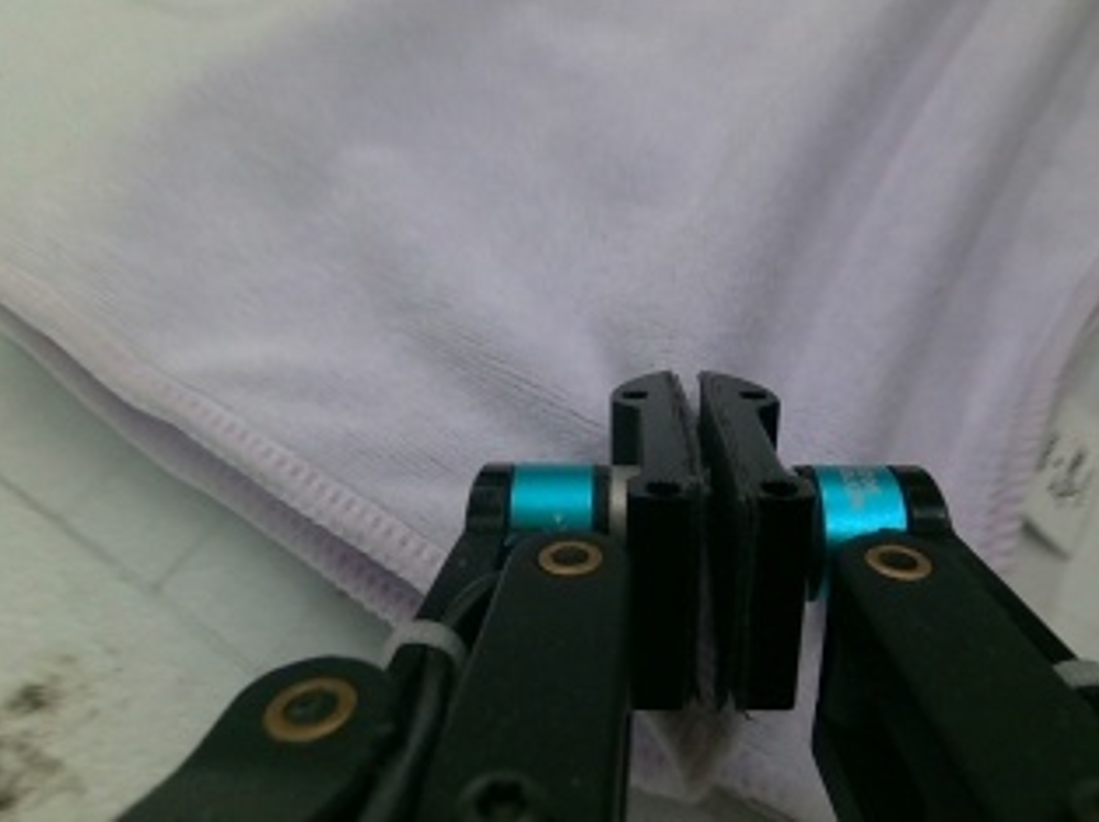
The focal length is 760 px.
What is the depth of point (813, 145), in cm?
18.2
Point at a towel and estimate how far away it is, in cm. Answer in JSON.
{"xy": [512, 194], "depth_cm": 17.2}
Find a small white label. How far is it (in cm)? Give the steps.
Location: (1079, 442)
Endpoints: (1036, 465), (1098, 489)
Apparent span = √((1098 - 1036)² + (489 - 465)²) = 66 px
Physical span ≈ 1.2 cm
Distance = focal length · physical span / apparent span = 760 · 1.2 / 66 = 13.8 cm
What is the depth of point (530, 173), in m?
0.176
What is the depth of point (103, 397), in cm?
12.8
